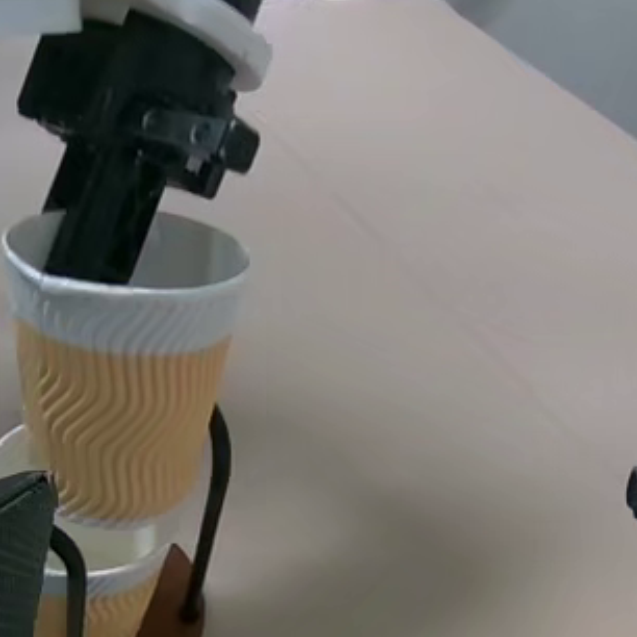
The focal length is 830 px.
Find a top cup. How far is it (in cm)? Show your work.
Location: (121, 363)
Endpoints: (19, 367), (221, 370)
Apparent span = sqrt((221 - 19)^2 + (370 - 367)^2) = 202 px
Real span: about 5.9 cm
Distance from the camera = focal length * real span / apparent span = 830 * 5.9 / 202 = 24.2 cm
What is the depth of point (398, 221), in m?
0.60
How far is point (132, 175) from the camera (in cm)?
23.5
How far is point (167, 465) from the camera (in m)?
0.26
